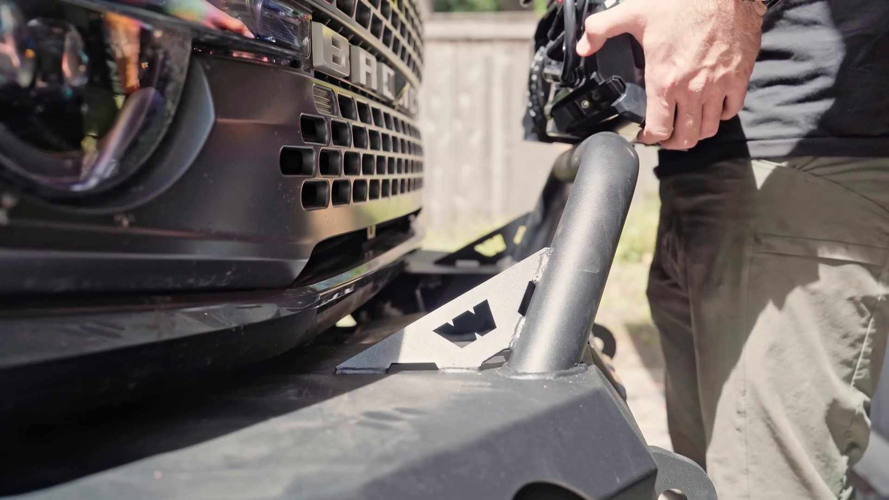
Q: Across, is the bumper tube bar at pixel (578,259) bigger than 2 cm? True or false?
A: True
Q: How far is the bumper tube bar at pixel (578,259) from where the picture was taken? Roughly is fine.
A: Approx. 58 cm
